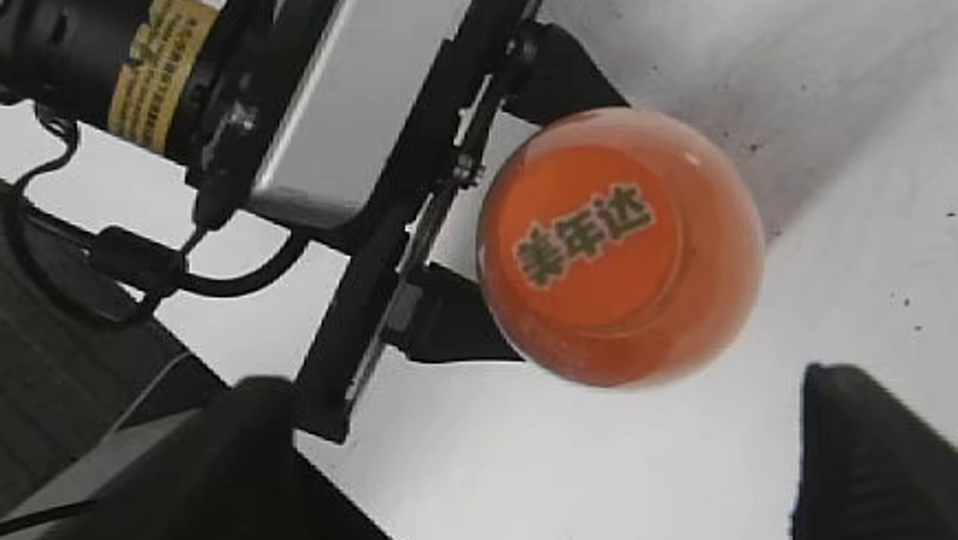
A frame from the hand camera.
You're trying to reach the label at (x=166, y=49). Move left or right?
left
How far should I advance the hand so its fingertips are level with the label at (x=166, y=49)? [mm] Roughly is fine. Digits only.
168
